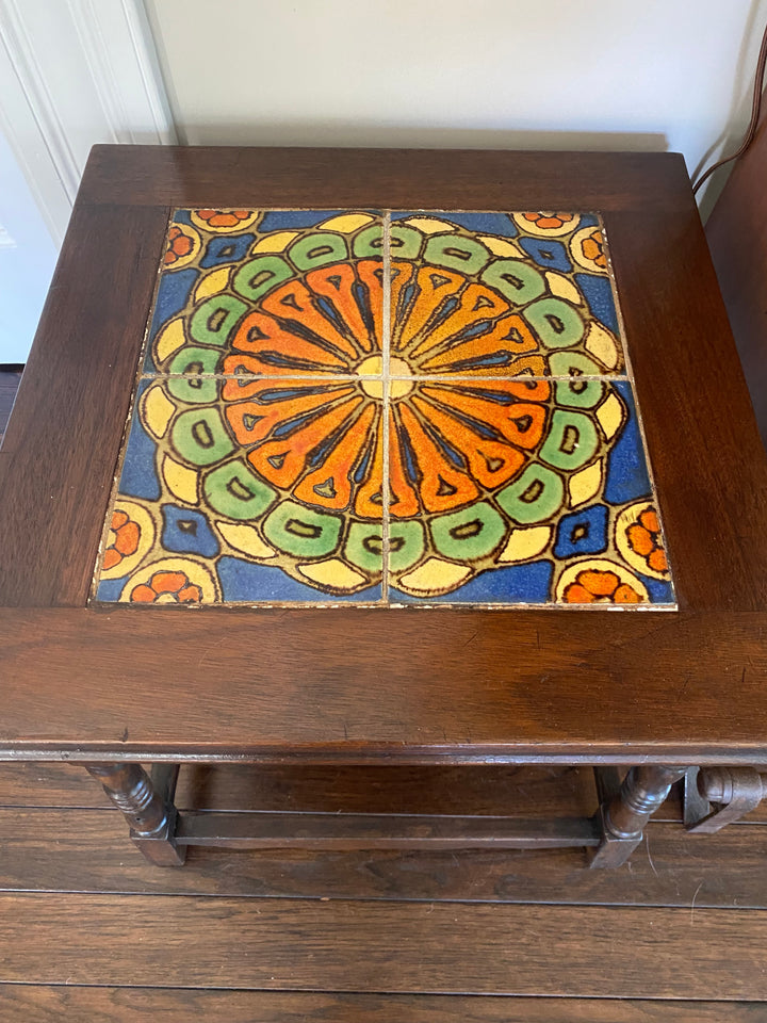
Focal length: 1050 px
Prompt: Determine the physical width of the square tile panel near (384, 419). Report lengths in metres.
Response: 0.32

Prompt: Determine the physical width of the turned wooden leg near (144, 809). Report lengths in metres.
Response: 0.04

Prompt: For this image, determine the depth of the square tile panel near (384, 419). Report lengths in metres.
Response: 0.66

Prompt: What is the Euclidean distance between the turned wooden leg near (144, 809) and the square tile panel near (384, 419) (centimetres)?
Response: 32

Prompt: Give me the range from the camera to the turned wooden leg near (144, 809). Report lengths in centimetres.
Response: 72

